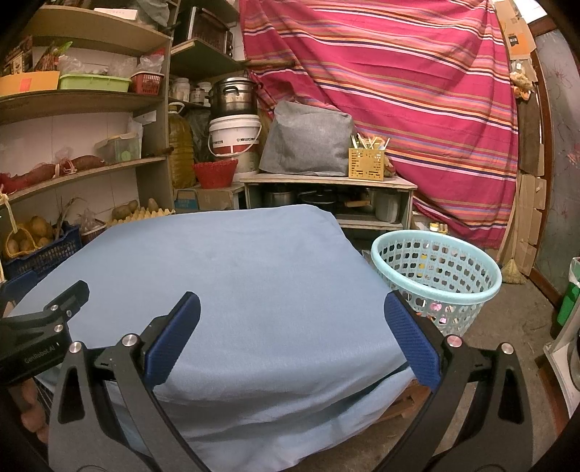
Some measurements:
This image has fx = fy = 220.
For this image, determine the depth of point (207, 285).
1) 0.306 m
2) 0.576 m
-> 1
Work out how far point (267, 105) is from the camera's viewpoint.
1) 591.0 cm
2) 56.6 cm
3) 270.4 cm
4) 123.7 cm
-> 4
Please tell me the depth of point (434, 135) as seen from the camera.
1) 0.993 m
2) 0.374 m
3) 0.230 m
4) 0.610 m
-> 1
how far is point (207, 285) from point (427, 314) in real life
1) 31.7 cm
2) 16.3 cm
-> 1
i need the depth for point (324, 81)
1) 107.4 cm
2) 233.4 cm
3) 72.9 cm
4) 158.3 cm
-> 1
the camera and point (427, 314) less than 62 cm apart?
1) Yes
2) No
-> 1
